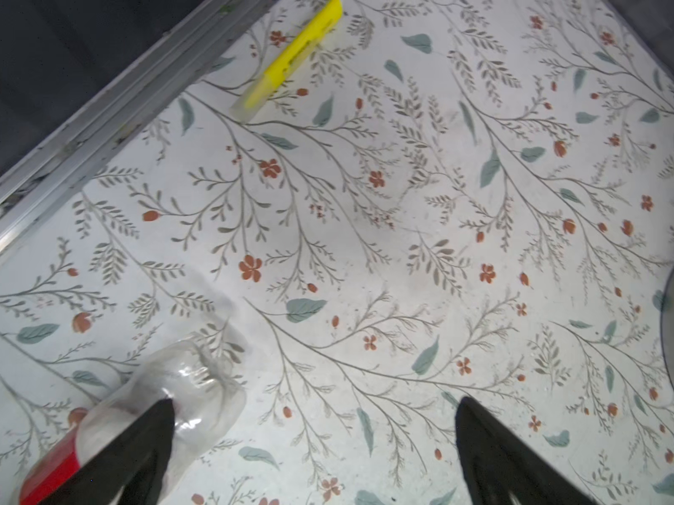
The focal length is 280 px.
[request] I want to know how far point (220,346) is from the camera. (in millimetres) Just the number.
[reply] 199
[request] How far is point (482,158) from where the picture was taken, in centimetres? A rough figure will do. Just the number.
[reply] 28
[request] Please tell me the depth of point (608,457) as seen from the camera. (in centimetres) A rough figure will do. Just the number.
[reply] 28
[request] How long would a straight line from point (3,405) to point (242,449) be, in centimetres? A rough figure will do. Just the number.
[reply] 15
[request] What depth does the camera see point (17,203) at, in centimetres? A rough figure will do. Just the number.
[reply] 18
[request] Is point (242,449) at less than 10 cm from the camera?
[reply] No
